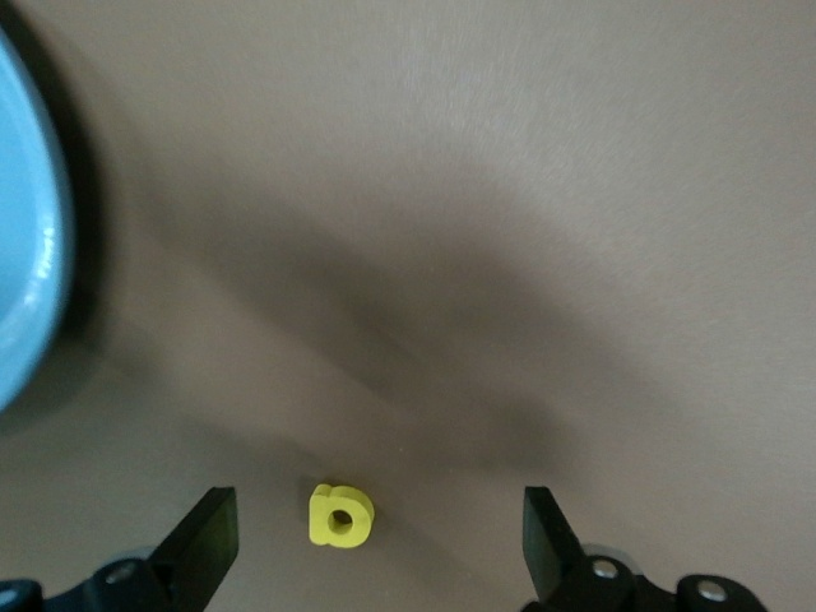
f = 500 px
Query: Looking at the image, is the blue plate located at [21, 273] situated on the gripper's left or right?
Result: left
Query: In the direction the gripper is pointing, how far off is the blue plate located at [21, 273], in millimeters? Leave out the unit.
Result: 23
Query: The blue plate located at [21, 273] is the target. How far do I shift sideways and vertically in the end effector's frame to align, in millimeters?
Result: 134 left / 75 up
